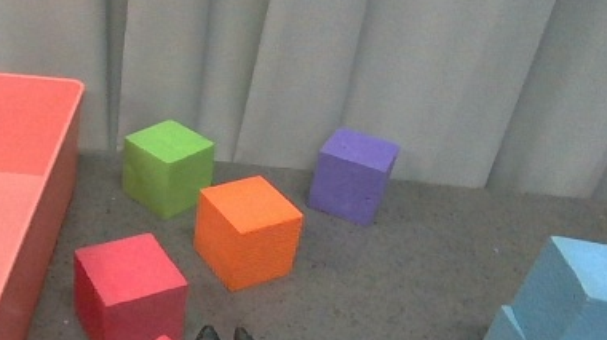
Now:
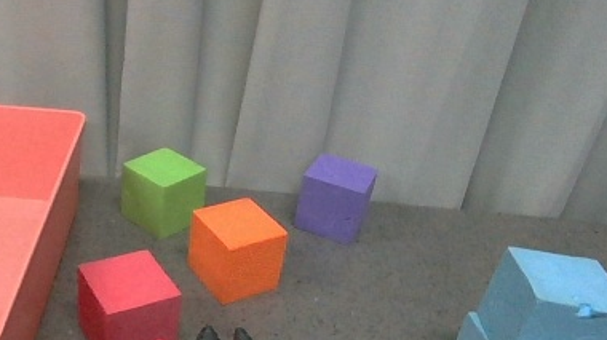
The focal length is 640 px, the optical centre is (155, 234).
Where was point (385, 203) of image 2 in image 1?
[405, 181]
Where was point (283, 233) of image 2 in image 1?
[298, 216]
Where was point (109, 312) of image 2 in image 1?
[108, 303]
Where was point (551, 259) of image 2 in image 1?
[600, 251]
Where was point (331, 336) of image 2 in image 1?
[348, 327]
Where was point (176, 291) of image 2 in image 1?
[181, 279]
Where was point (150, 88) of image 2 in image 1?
[155, 56]
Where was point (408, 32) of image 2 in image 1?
out of view
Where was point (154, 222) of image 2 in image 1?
[157, 201]
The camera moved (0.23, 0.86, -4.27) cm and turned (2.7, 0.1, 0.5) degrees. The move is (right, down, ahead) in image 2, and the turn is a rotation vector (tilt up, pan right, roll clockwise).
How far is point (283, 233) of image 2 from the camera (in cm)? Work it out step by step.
In image 1: (298, 216)
Lens distortion: small
Without the rotation = (298, 216) rotated by (-2.7, -0.1, -0.5) degrees = (297, 245)
Parallax in x = 297 − 283 = 14 px
Pixels from centre = 297 − 155 = 142 px
Depth = (focal length × move right − pixels from centre × move ahead) / parallax = (640 × 0.23 − 142 × (-4.27)) / 14 = (147.2 − (-606.34)) / 14 = 753.54 / 14 = 53.8 cm
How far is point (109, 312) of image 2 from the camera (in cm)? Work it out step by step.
In image 1: (108, 303)
Lens distortion: small
Without the rotation = (108, 303) rotated by (-2.7, -0.1, -0.5) degrees = (107, 334)
Parallax in y = 334 − 312 = 22 px
Pixels from centre = 334 − 234 = 100 px
Depth = (focal length × move down − pixels from centre × move ahead) / parallax = (640 × 0.86 − 100 × (-4.27)) / 22 = (550.4 − (-427)) / 22 = 977.4 / 22 = 44.4 cm
